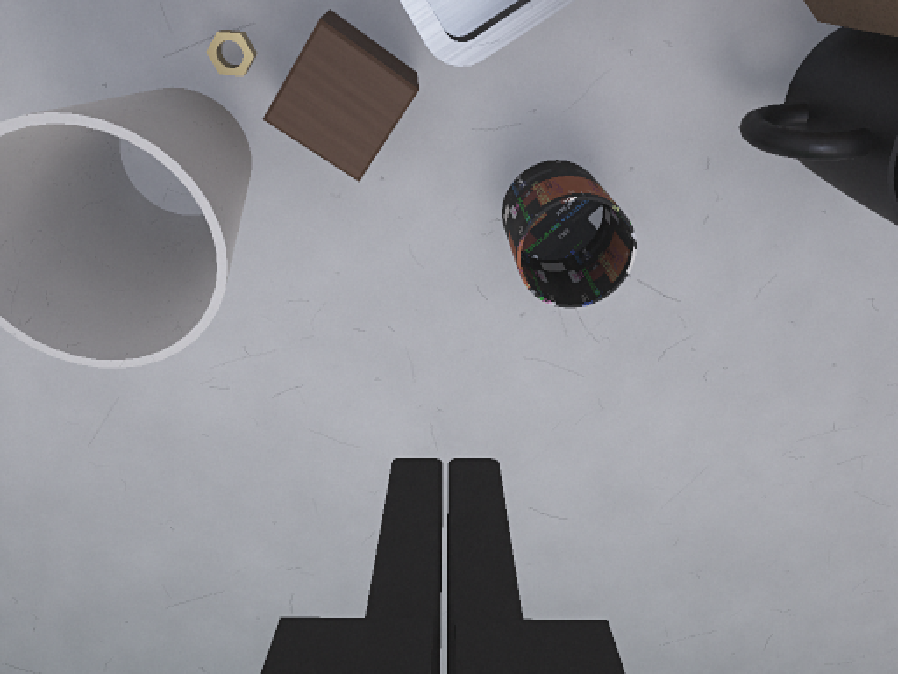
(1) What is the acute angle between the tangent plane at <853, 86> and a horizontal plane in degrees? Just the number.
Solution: 89
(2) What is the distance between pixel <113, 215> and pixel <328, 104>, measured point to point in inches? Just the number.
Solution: 4
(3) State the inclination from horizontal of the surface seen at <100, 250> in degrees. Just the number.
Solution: 83
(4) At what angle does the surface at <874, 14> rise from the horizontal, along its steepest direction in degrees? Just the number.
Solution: 90
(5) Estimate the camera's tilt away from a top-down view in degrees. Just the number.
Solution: 29
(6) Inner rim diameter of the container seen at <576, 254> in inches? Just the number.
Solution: 2
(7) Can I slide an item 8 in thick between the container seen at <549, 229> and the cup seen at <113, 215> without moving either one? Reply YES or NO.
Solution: NO
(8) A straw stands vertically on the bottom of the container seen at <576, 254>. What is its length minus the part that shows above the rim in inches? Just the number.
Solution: 2
